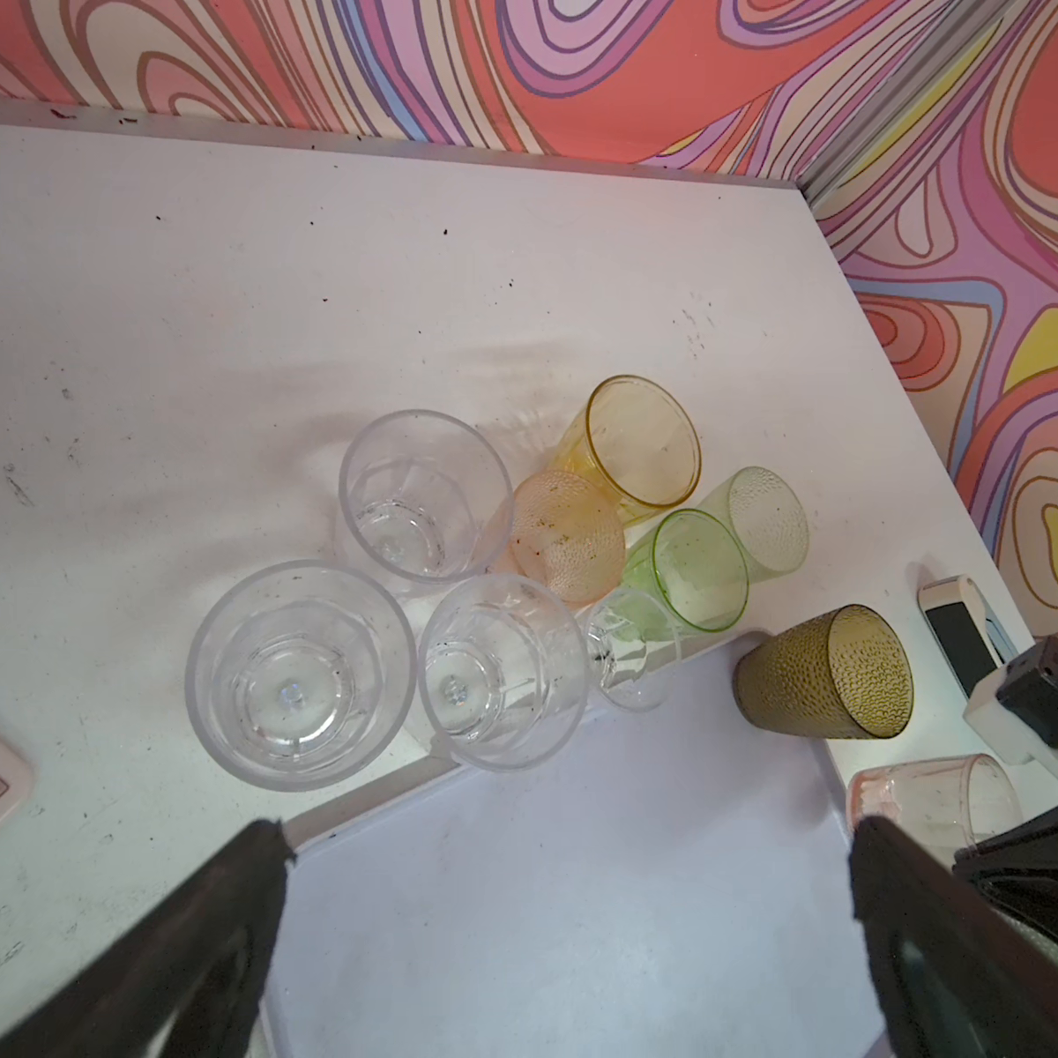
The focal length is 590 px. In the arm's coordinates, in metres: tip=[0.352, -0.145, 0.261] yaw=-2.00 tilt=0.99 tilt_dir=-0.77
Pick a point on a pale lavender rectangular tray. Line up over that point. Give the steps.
Pale lavender rectangular tray: at (607, 901)
Where the gripper would land: (336, 834)
Offset right in the image ~ 0.155 m
Offset up in the image ~ -0.035 m
Image right, in the arm's axes = (cos(yaw), sin(yaw)) = (cos(-2.00), sin(-2.00)) = (-0.416, -0.909)
Image up, in the arm's axes = (-sin(yaw), cos(yaw)) = (0.909, -0.416)
Move = offset right * image right + offset up * image up = 0.155 * (-0.416, -0.909) + (-0.035) * (0.909, -0.416) = (-0.096, -0.126) m
New position = tip + move = (0.352, -0.145) + (-0.096, -0.126) = (0.256, -0.271) m
Distance to move = sqrt((-0.096)**2 + (-0.126)**2) = 0.158 m
Lined up already (within 0.02 m)? 0.158 >= 0.02, so no
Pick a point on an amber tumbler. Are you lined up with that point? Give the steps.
Amber tumbler: at (824, 681)
Where the gripper would land: (336, 834)
Offset right in the image ~ 0.254 m
Offset up in the image ~ 0.074 m
Image right, in the arm's axes = (cos(yaw), sin(yaw)) = (cos(-2.00), sin(-2.00)) = (-0.416, -0.909)
Image up, in the arm's axes = (-sin(yaw), cos(yaw)) = (0.909, -0.416)
Move = offset right * image right + offset up * image up = 0.254 * (-0.416, -0.909) + 0.074 * (0.909, -0.416) = (-0.038, -0.262) m
New position = tip + move = (0.352, -0.145) + (-0.038, -0.262) = (0.314, -0.407) m
Distance to move = sqrt((-0.038)**2 + (-0.262)**2) = 0.265 m
Lined up (within 0.02 m)? 0.265 >= 0.02, so no
